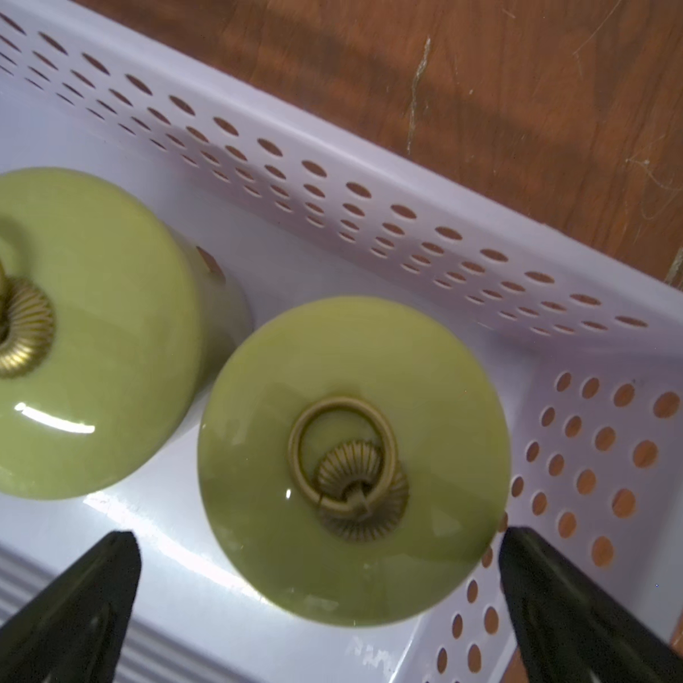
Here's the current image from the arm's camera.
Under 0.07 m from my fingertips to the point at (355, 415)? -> Yes.
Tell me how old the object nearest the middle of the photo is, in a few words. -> Can't tell its age from the photo
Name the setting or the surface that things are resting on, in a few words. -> A pale plastic basket on brown wood
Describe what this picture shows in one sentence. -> Two glossy yellow-green canister-like objects with brass-coloured ring handles on top sit in a pale perforated plastic basket, with dark gripper fingers at the bottom of the view.
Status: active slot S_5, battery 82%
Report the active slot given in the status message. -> S_5
